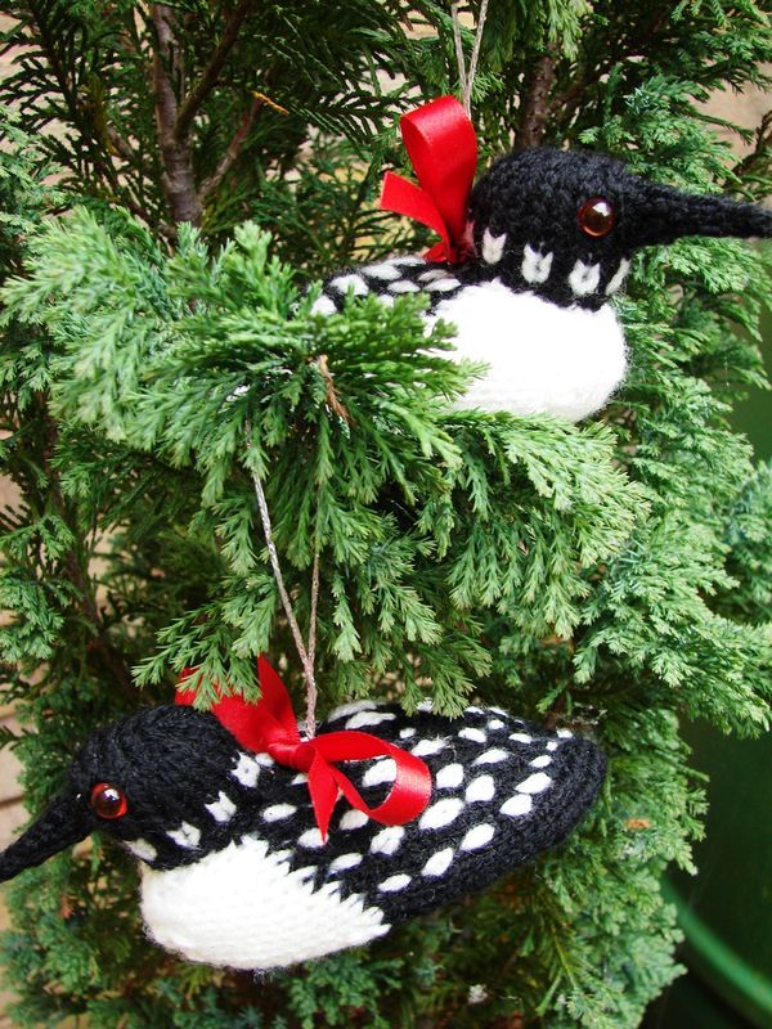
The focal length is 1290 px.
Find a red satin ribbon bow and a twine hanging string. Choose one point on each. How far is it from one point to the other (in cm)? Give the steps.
Red satin ribbon bow: at (321, 753), depth: about 28.2 cm
Twine hanging string: at (288, 611), depth: about 26.6 cm
Offset in the image plane: about 3.3 cm
Depth offset = 28.2 - 26.6 = 1.6 cm
Total distance = sqrt(offset in the image plane^2 + depth offset^2) = sqrt(3.3^2 + 1.6^2) = 3.7 cm
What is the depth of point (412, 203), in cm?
28.7
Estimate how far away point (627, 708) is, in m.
0.36
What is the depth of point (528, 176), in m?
0.28
